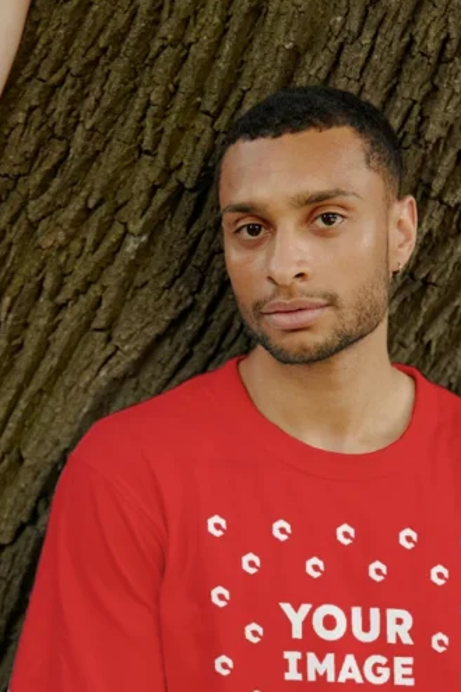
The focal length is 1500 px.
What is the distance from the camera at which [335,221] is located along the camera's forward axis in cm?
260

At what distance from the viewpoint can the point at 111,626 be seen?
7.80ft

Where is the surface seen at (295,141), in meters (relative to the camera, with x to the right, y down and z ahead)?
(0.11, -0.35, 2.61)

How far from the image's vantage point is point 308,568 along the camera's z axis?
8.01ft

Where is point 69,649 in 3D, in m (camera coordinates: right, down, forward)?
(-0.26, 0.48, 2.35)

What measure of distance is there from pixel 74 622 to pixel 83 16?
1169 millimetres

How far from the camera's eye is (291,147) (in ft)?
8.55

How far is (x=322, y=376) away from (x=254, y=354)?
149 millimetres

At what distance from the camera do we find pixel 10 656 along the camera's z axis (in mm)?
2738

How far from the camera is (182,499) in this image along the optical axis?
2.46 metres

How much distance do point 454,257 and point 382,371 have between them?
0.37 m

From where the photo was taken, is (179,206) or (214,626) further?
(179,206)

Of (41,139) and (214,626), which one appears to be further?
(41,139)

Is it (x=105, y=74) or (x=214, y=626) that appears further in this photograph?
(x=105, y=74)

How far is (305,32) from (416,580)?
104cm

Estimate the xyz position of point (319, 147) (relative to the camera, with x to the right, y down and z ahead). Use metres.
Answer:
(0.15, -0.34, 2.60)

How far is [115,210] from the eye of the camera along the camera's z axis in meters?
2.83

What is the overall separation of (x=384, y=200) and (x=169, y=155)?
1.42ft

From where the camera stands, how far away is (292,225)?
2.59 m

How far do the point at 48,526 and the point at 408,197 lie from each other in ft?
2.87

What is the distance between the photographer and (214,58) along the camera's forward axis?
285cm
